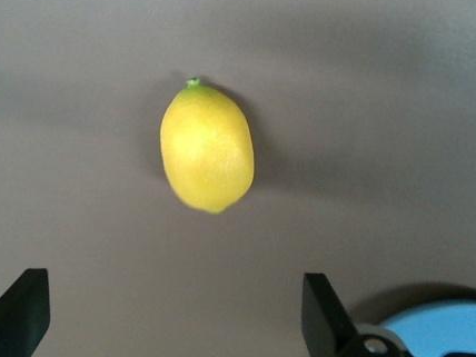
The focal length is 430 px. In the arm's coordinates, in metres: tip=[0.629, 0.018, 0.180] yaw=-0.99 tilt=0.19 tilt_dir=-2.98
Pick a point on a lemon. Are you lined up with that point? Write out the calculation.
Lemon: at (206, 141)
Spot straight below the gripper: (201, 180)
Error right in the picture ≈ 0.003 m
Error up in the picture ≈ 0.026 m
Picture right, in the arm's axes = (cos(yaw), sin(yaw)) = (cos(-0.99), sin(-0.99)) = (0.549, -0.836)
Picture up, in the arm's axes = (-sin(yaw), cos(yaw)) = (0.836, 0.549)
Move = error right * picture right + error up * picture up = 0.003 * (0.549, -0.836) + 0.026 * (0.836, 0.549) = (0.023, 0.012) m
Target = tip + move = (0.629, 0.018) + (0.023, 0.012) = (0.652, 0.030) m
Distance to move = sqrt(0.023^2 + 0.012^2) = 0.026 m
Lined up (within 0.02 m)? 0.026 >= 0.02, so no
